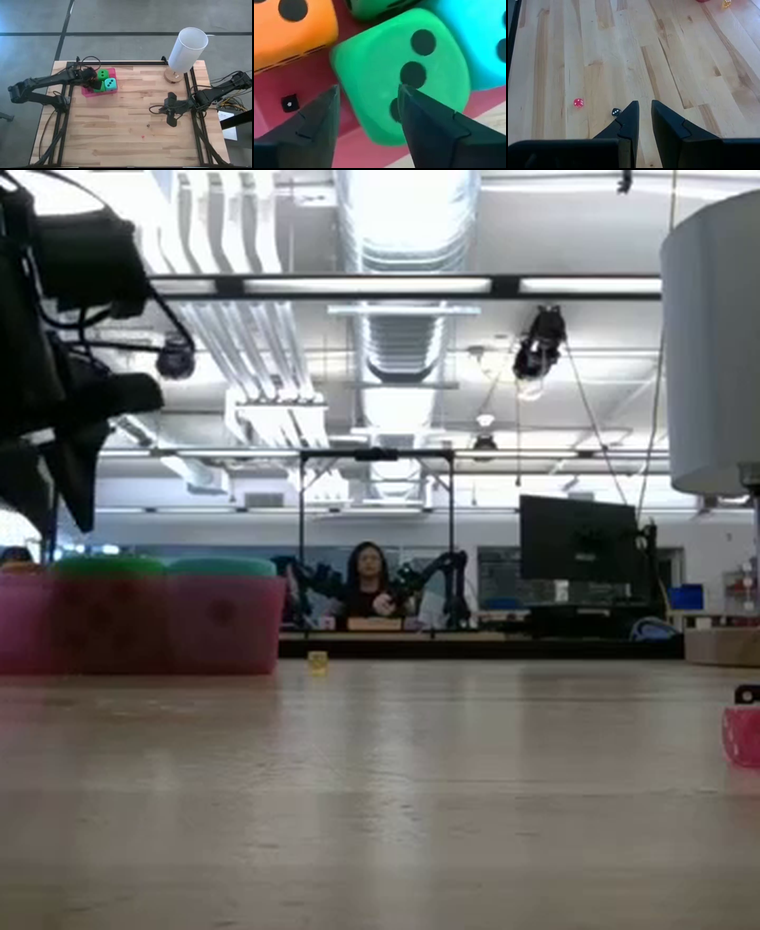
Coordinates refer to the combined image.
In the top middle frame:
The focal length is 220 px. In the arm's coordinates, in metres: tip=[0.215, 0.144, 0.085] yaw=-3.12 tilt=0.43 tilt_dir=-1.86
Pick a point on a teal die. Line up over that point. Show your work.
Teal die: pixel (500, 22)
Spot straight below the gripper: (363, 88)
Gap right in the image ≈ 0.094 m
Gap up in the image ≈ 0.042 m
Image right, in the arm's axes = (cos(yaw), sin(yaw)) = (cos(-3.12), sin(-3.12)) = (-1.000, -0.022)
Image up, in the arm's axes = (-sin(yaw), cos(yaw)) = (0.022, -1.000)
Move = gap right * image right + gap up * image up = 0.094 * (-1.000, -0.022) + 0.042 * (0.022, -1.000) = (-0.093, -0.044) m
Target = tip + move = (0.215, 0.144) + (-0.093, -0.044) = (0.122, 0.100) m
Distance to move = sqrt((-0.093)^2 + (-0.044)^2) = 0.103 m
Lined up to begin with (within 0.02 m)? 0.103 >= 0.02, so no
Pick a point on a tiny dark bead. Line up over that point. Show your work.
Tiny dark bead: pixel (288, 104)
Spot straight below the gripper: (363, 88)
Gap right in the image ≈ -0.054 m
Gap up in the image ≈ -0.021 m
Image right, in the arm's axes = (cos(yaw), sin(yaw)) = (cos(-3.12), sin(-3.12)) = (-1.000, -0.022)
Image up, in the arm's axes = (-sin(yaw), cos(yaw)) = (0.022, -1.000)
Move = gap right * image right + gap up * image up = -0.054 * (-1.000, -0.022) + (-0.021) * (0.022, -1.000) = (0.054, 0.022) m
Target = tip + move = (0.215, 0.144) + (0.054, 0.022) = (0.269, 0.166) m
Distance to move = sqrt(0.054^2 + 0.022^2) = 0.058 m
Lined up to begin with (within 0.02 m)? 0.058 >= 0.02, so no
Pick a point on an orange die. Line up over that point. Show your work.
Orange die: pixel (257, 2)
Spot straight below the gripper: (363, 88)
Gap right in the image ≈ -0.060 m
Gap up in the image ≈ 0.049 m
Image right, in the arm's axes = (cos(yaw), sin(yaw)) = (cos(-3.12), sin(-3.12)) = (-1.000, -0.022)
Image up, in the arm's axes = (-sin(yaw), cos(yaw)) = (0.022, -1.000)
Move = gap right * image right + gap up * image up = -0.060 * (-1.000, -0.022) + 0.049 * (0.022, -1.000) = (0.061, -0.048) m
Target = tip + move = (0.215, 0.144) + (0.061, -0.048) = (0.276, 0.096) m
Distance to move = sqrt(0.061^2 + (-0.048)^2) = 0.078 m
Lined up to begin with (within 0.02 m)? 0.078 >= 0.02, so no
